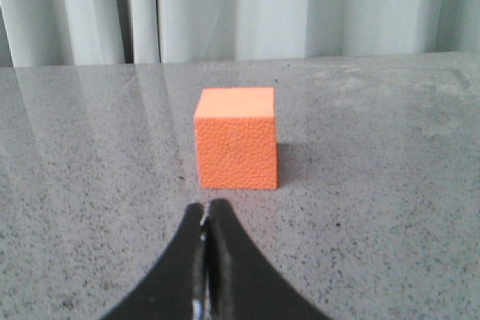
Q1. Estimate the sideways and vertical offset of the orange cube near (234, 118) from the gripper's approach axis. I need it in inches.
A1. right: 0.6 and down: 1.3

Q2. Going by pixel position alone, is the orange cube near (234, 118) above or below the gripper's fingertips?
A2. above

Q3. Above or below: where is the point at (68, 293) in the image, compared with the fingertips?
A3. below

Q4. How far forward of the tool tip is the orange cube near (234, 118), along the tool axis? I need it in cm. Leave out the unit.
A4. 17.8

